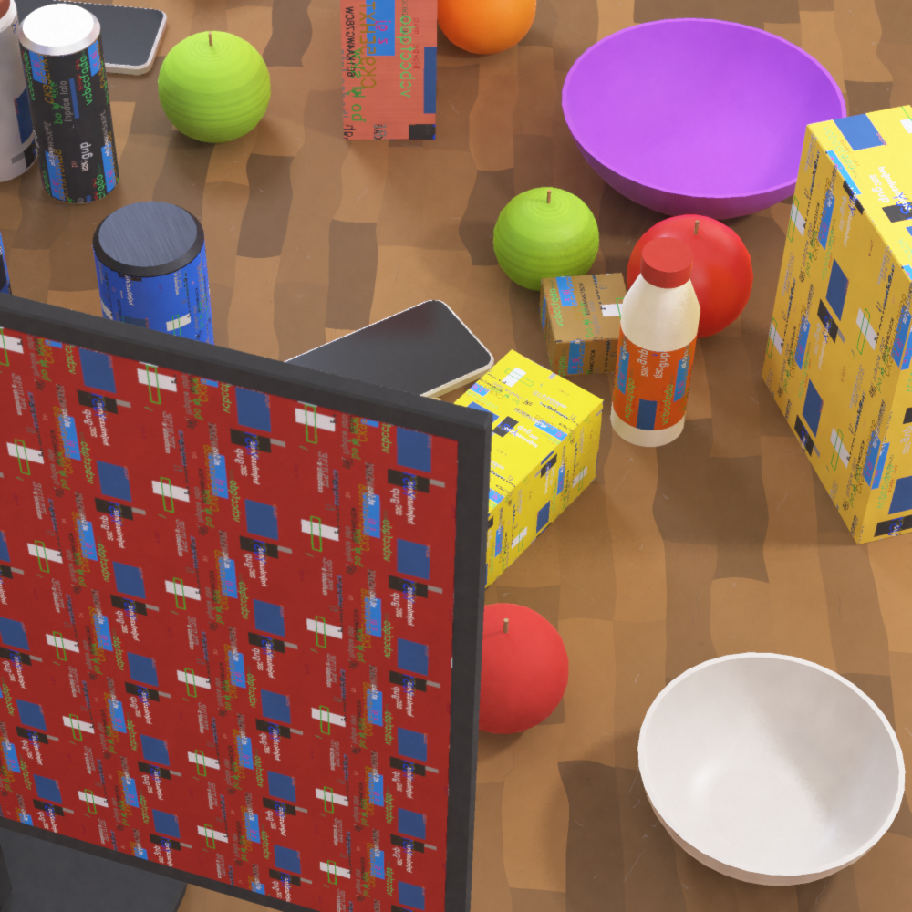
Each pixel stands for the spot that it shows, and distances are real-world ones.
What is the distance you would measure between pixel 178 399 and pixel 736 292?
692 mm

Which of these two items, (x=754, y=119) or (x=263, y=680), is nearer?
(x=263, y=680)

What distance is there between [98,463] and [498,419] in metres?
0.51

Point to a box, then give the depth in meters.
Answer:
(582, 322), 1.349 meters

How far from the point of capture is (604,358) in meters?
1.35

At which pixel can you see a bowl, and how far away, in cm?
(770, 768), 115.8 cm

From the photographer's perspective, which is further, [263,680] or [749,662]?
[749,662]

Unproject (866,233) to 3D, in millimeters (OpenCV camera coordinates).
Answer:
(225, -122, 1164)

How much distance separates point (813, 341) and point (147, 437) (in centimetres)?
62.9

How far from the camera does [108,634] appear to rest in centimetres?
82.7

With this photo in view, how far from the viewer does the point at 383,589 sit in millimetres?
751

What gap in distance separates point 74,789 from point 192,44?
2.279 feet

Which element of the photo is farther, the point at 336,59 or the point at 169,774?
the point at 336,59

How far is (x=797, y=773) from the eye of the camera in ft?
3.79

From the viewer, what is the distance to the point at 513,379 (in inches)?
49.54

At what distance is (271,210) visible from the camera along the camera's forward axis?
4.797ft

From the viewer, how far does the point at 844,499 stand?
1274 millimetres

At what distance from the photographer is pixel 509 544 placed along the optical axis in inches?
48.69

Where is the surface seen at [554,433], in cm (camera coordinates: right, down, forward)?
(5.7, -1.3, 123.0)
